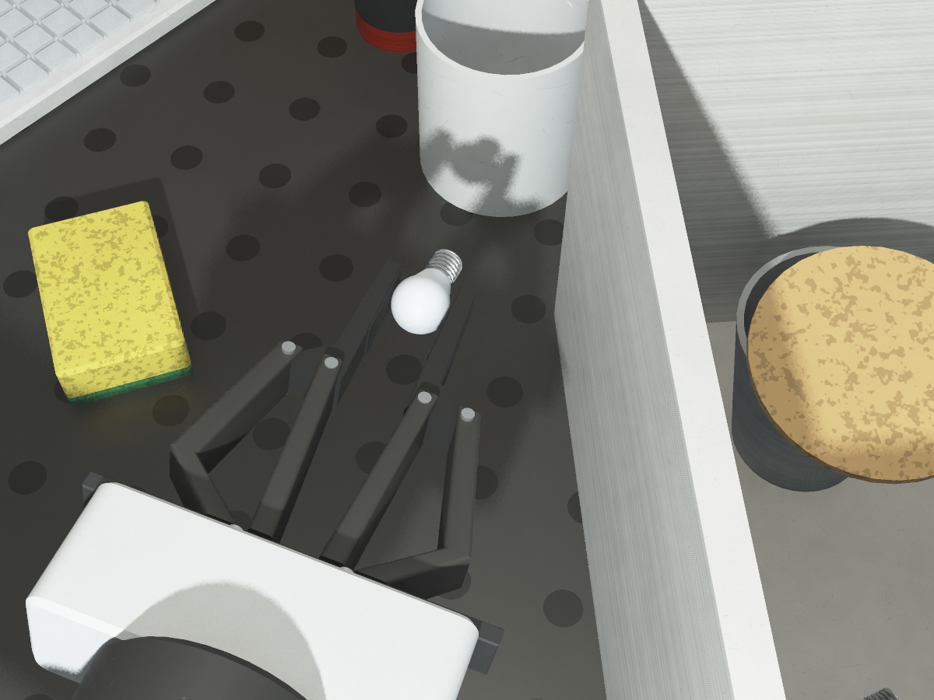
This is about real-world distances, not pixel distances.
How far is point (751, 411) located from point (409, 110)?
27.5cm

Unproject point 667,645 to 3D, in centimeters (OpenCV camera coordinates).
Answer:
(6.1, 9.0, 40.1)

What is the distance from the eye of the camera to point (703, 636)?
35.0 cm

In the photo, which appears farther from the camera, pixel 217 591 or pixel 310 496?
pixel 310 496

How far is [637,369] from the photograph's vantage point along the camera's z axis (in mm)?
424

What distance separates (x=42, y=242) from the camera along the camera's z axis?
635 millimetres

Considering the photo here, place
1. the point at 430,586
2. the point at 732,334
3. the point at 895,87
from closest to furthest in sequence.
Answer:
the point at 430,586 < the point at 895,87 < the point at 732,334

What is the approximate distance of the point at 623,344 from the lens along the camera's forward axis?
450 mm

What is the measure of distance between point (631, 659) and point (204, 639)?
0.182 meters

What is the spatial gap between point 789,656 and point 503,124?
0.273 meters

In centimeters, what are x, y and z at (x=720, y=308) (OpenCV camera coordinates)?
(12.2, -2.0, 63.3)

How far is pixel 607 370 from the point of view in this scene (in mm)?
488

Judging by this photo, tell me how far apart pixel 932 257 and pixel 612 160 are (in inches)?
9.16

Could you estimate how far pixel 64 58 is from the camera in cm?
71.8

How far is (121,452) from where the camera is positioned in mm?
604

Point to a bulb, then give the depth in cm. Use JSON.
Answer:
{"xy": [426, 294], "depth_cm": 45.8}

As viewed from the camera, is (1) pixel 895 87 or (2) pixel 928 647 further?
(2) pixel 928 647

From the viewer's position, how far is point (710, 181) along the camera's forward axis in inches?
21.75
